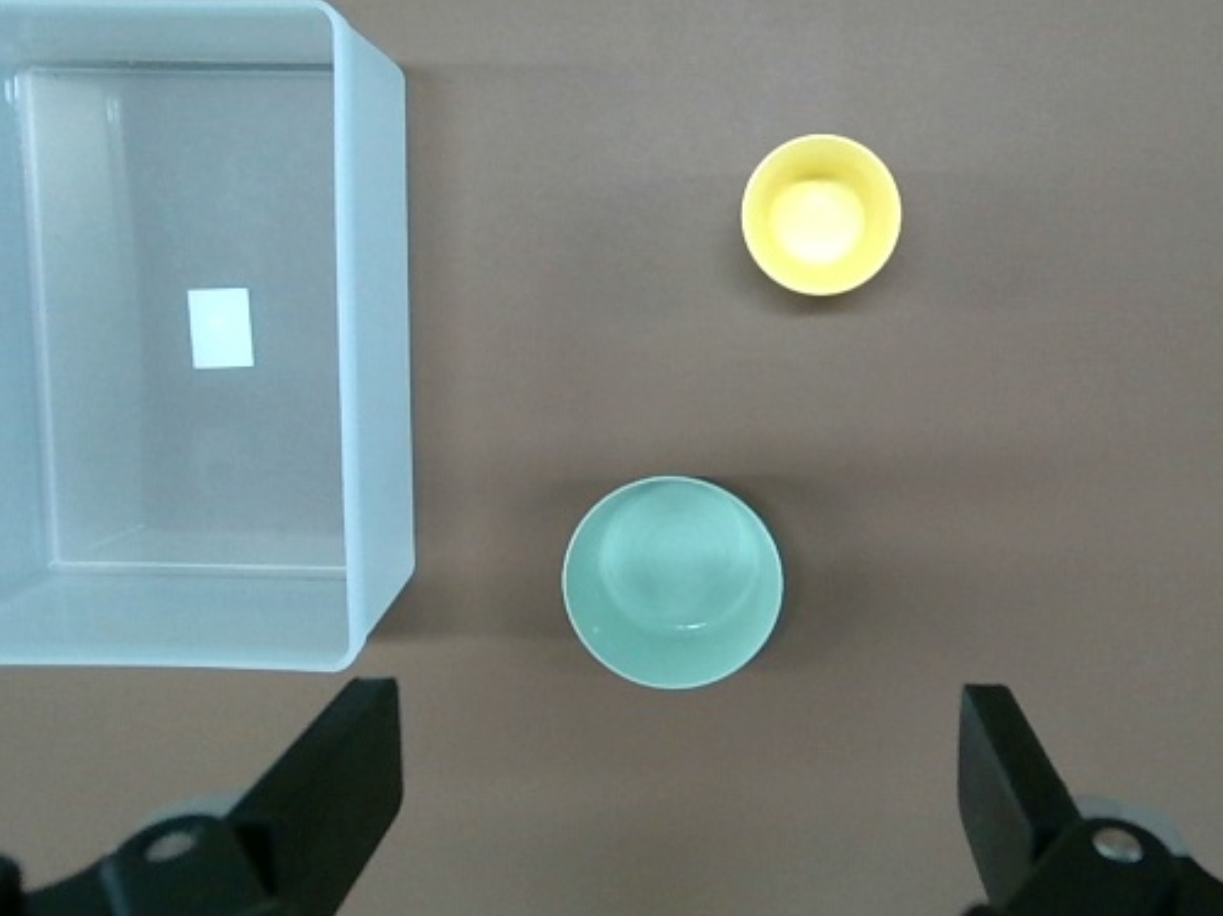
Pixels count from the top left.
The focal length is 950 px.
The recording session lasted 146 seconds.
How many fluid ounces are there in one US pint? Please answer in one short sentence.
There are 16 US fluid ounces in one US pint.
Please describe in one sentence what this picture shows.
A translucent rectangular bin, a small yellow bowl and a larger teal bowl rest on a brown surface, with two dark gripper fingers visible at the bottom.
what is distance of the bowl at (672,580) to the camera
55.9 cm.
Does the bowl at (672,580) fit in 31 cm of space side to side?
Yes.
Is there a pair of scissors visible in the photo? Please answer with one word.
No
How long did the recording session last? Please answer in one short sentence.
The recording session lasted 146 seconds.
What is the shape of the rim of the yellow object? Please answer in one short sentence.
The rim of the yellow object is circular.
